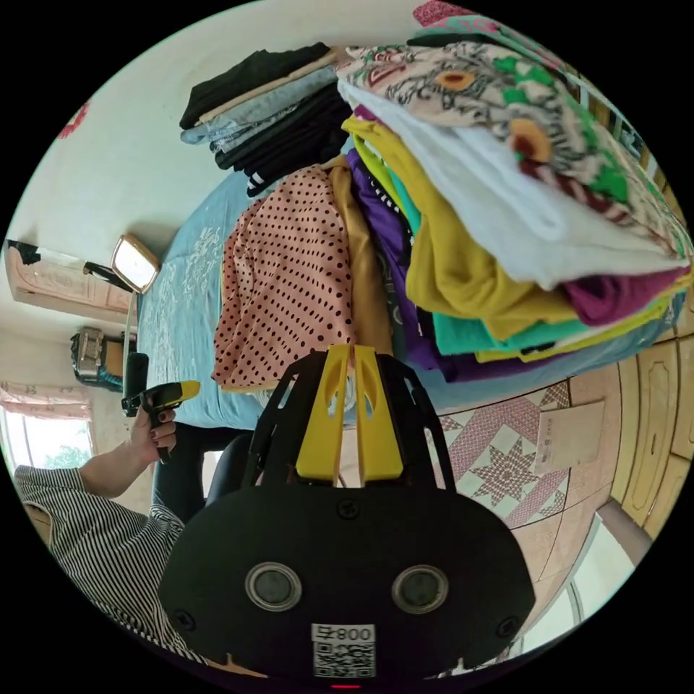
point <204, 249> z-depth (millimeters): 579
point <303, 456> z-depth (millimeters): 63
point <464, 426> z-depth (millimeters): 811
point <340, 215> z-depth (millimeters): 276
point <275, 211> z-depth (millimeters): 327
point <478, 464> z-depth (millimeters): 762
